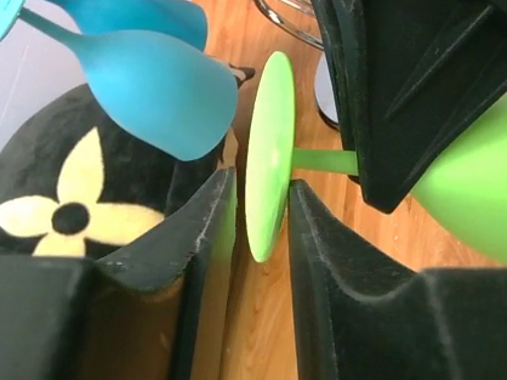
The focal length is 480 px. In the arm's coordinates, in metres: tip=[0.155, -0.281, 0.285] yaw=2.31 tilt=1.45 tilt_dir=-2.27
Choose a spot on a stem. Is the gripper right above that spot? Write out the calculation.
Stem: pixel (331, 162)
Where the gripper would land: (263, 184)
Error right in the image ~ 0.006 m
Error up in the image ~ 0.014 m
Image right, in the arm's axes = (cos(yaw), sin(yaw)) = (cos(2.31), sin(2.31)) = (-0.674, 0.739)
Image up, in the arm's axes = (-sin(yaw), cos(yaw)) = (-0.739, -0.674)
Move = error right * image right + error up * image up = 0.006 * (-0.674, 0.739) + 0.014 * (-0.739, -0.674) = (-0.014, -0.005) m
Target = tip + move = (0.155, -0.281) + (-0.014, -0.005) = (0.141, -0.286) m
Distance to move = sqrt((-0.014)**2 + (-0.005)**2) = 0.015 m
Lined up (within 0.02 m)? 0.015 < 0.02, so yes
